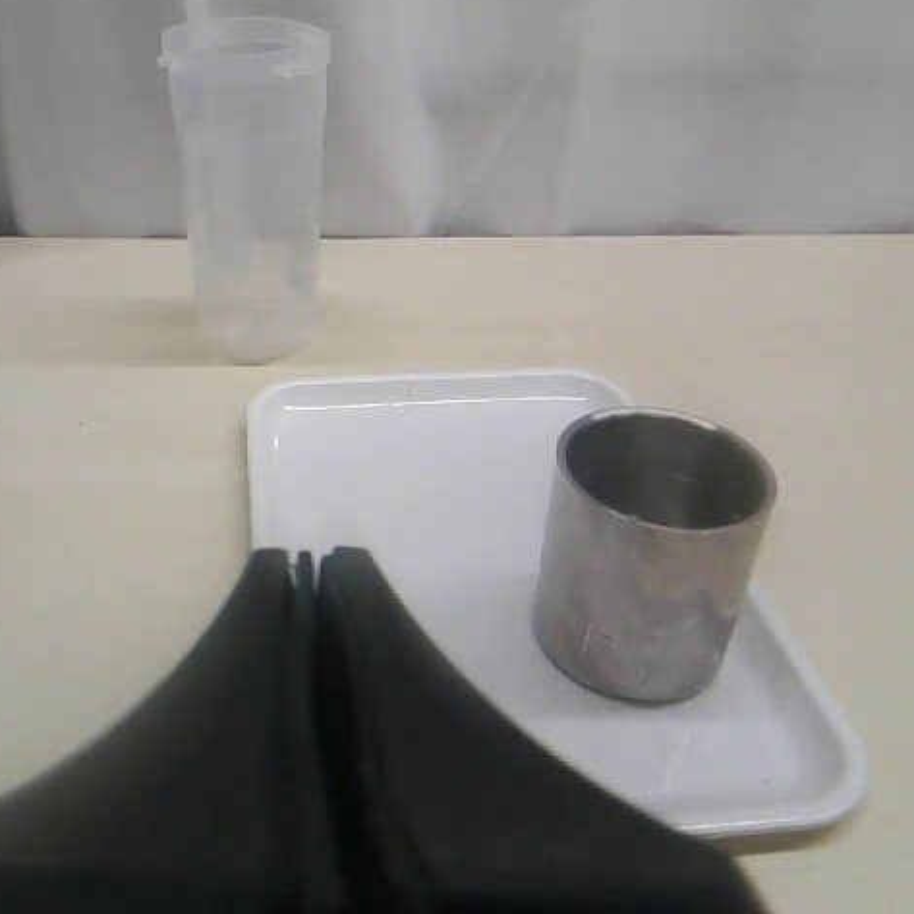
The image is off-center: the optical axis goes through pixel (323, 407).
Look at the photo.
In centimeters, what is the displacement from the camera's optical center to the cup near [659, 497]? Use the axes x forward, y right, z up.
Answer: (36.6, 12.9, -3.5)
